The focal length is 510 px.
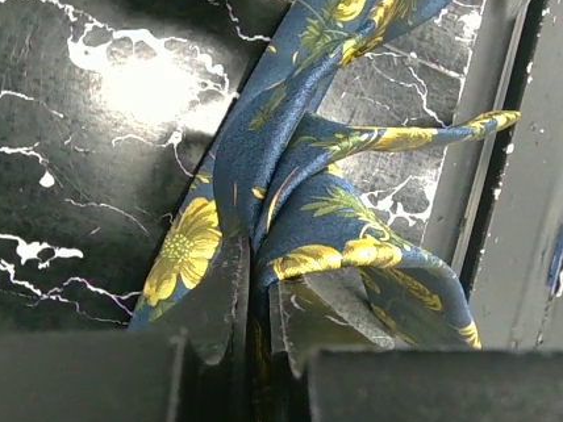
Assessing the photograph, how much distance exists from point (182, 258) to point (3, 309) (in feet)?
0.255

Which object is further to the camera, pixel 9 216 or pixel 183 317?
pixel 9 216

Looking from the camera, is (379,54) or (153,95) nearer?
(153,95)

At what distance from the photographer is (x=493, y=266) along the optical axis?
0.311 meters

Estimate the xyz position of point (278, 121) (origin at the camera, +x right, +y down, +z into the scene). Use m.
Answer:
(-0.001, -0.024, 0.138)

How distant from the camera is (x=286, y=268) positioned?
11.1 centimetres

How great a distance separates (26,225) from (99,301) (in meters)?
0.046

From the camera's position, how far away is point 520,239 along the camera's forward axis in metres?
0.316

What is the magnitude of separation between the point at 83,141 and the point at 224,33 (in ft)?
0.266

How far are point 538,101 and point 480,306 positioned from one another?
12.9 cm

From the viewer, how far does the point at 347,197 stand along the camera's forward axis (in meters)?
0.132

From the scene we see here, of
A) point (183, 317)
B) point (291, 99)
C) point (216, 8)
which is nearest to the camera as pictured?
point (183, 317)

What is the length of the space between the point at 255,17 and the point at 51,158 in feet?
0.371

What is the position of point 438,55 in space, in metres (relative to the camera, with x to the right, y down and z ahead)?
(0.087, -0.086, 0.281)

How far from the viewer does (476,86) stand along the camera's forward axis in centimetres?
29.4

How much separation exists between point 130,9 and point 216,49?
0.135 feet

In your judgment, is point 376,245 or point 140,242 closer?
point 376,245

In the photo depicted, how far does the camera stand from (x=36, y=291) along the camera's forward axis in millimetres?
219

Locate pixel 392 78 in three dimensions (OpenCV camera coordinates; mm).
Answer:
(59, -71, 272)

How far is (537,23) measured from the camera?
305 millimetres

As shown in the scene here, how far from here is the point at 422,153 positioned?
285mm

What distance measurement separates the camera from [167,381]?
44 mm

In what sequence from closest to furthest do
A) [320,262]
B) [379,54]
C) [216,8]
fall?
[320,262]
[216,8]
[379,54]
